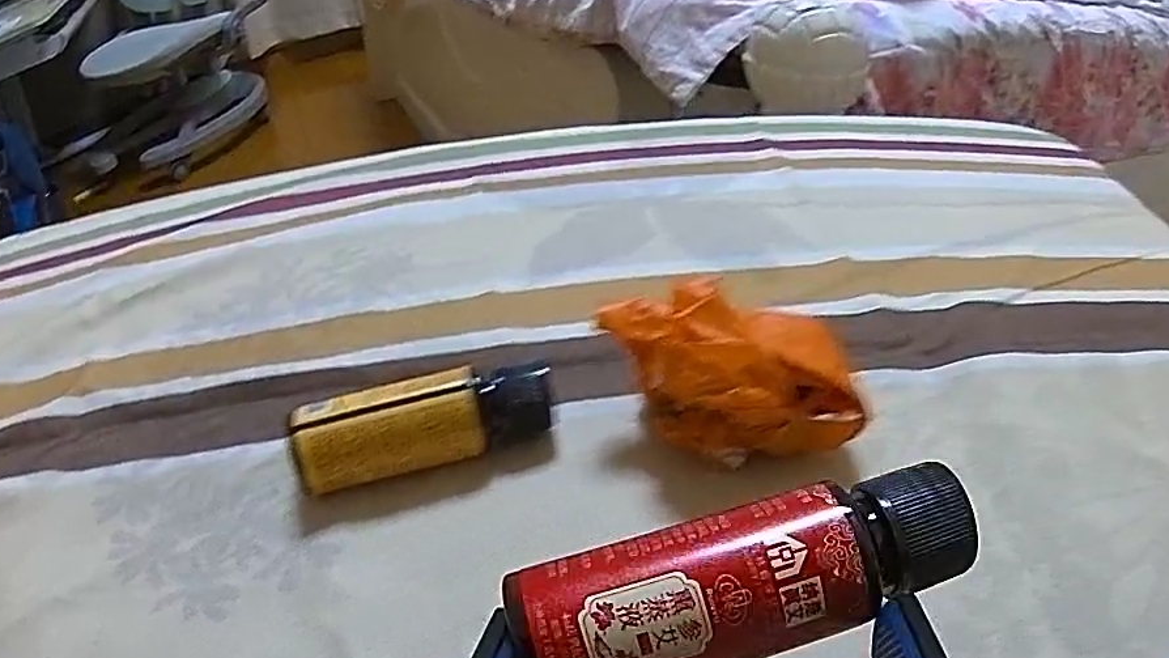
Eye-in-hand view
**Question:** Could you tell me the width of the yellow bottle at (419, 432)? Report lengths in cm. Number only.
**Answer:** 2.4

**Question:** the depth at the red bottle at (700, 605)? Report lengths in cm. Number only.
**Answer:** 10.8

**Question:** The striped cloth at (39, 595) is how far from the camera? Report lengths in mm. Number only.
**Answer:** 167

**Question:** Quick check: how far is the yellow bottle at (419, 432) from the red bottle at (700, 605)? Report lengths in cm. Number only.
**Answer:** 11.5

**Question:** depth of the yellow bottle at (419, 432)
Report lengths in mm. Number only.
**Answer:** 195

